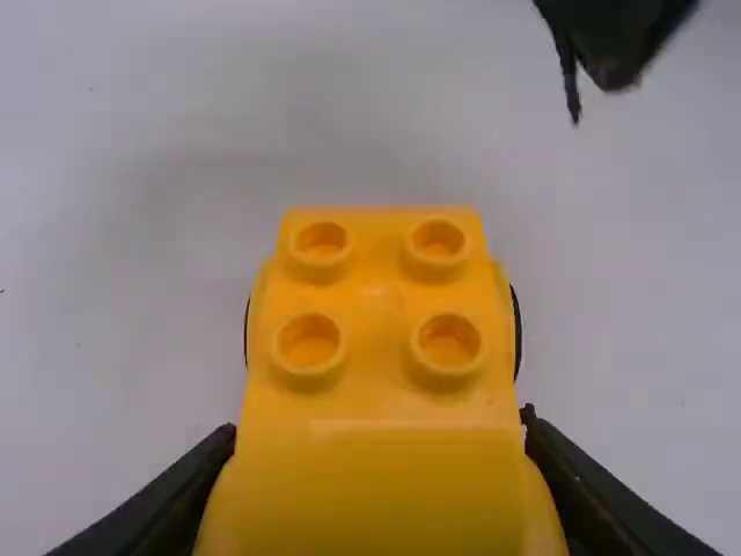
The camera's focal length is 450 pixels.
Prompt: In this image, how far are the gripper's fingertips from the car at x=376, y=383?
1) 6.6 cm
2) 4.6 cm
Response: 2

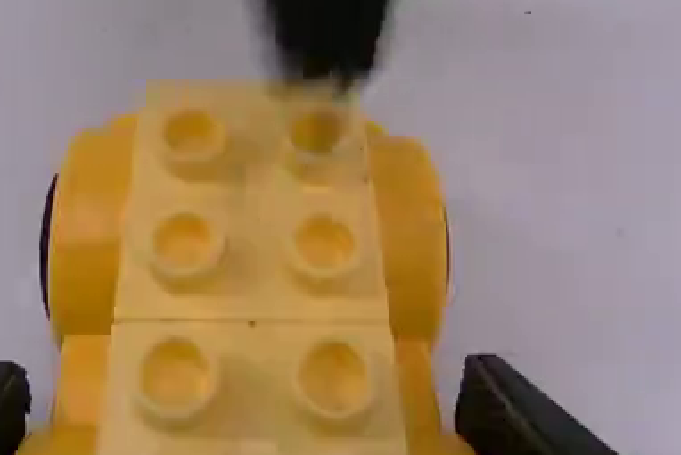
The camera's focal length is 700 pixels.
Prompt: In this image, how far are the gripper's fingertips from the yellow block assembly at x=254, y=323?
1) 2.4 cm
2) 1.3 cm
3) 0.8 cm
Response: 1

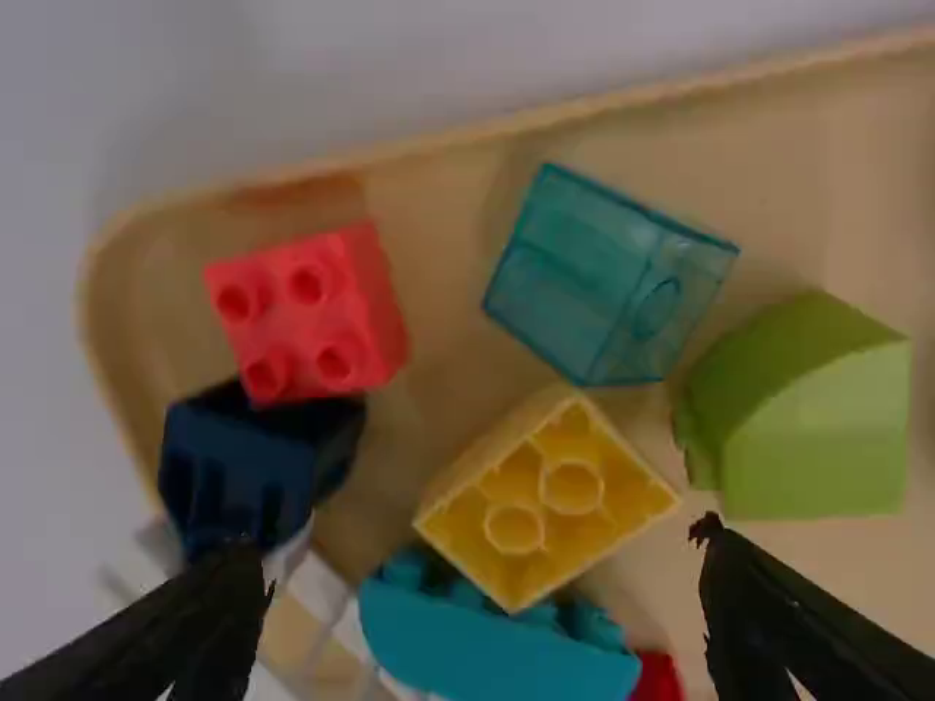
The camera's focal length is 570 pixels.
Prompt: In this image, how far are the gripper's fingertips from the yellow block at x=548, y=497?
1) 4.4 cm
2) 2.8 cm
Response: 2

